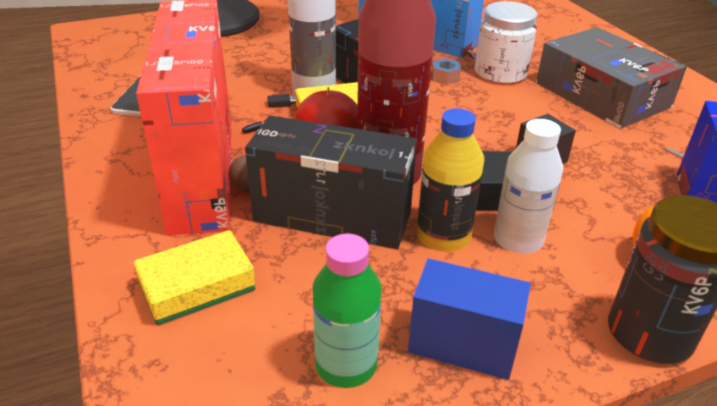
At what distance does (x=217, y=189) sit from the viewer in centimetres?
62.5

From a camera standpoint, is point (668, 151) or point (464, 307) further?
point (668, 151)

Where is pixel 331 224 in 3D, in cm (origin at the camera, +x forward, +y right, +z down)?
(64.4, -2.7, 2.2)

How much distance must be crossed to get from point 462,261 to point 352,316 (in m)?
0.20

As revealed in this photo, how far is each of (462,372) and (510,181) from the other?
0.612 ft

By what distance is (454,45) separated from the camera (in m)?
0.98

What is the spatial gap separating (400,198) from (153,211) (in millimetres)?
269

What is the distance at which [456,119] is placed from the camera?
57.3cm

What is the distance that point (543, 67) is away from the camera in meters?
0.91

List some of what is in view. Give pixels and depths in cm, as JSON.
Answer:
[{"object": "sponge", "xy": [194, 277], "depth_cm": 56.4}, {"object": "nut", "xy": [446, 71], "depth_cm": 90.9}, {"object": "jar", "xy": [669, 282], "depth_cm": 48.1}, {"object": "block", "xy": [467, 317], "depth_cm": 49.3}]

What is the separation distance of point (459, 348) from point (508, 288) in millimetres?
63

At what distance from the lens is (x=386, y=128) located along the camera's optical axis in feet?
2.20

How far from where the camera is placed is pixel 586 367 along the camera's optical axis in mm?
531

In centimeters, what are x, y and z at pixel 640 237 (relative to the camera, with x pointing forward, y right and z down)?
(50.1, 22.0, 2.7)

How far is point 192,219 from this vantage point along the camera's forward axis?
643mm

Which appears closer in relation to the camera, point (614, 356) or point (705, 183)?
point (614, 356)

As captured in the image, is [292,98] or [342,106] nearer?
[342,106]

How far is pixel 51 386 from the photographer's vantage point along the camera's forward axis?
4.958 ft
